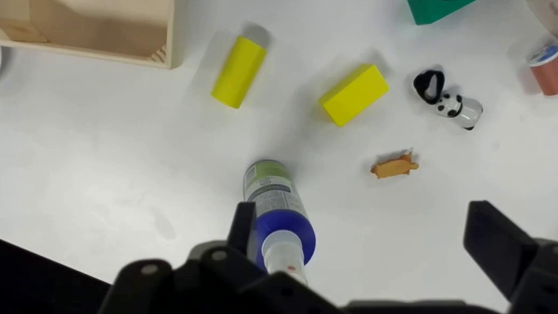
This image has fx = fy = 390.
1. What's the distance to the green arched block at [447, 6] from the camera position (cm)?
34.4 centimeters
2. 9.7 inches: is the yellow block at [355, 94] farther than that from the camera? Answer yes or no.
yes
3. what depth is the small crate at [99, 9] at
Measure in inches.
13.5 inches
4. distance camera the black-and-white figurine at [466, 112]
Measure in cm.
39.2 centimeters
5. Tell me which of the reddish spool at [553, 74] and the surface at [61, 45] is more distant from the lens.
the reddish spool at [553, 74]
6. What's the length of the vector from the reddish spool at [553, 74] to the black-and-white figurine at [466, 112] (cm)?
8.9 centimeters
